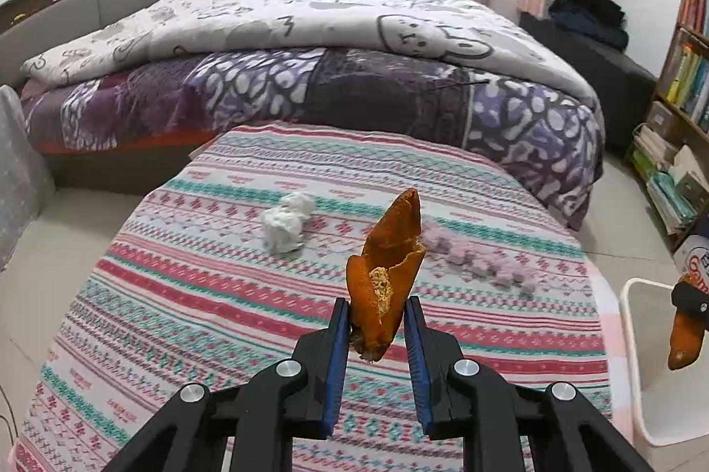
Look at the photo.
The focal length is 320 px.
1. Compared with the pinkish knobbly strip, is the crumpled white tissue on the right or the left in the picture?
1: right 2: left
2
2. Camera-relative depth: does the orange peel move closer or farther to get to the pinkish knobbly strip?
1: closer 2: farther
2
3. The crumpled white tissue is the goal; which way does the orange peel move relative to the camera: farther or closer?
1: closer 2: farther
2
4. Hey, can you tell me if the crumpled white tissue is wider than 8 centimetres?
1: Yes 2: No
2
